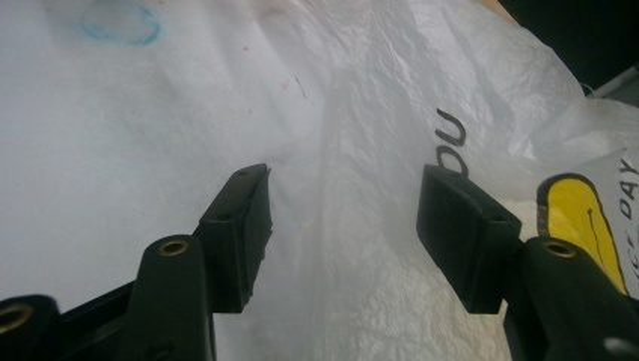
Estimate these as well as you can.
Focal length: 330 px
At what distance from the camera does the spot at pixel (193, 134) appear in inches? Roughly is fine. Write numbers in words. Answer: Eight inches
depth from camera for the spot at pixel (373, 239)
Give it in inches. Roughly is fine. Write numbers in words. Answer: Eight inches
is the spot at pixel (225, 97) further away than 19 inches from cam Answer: No
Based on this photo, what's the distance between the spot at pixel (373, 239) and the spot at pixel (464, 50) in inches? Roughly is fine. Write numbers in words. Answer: Seven inches
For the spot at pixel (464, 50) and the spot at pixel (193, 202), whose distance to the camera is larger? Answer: The spot at pixel (464, 50)
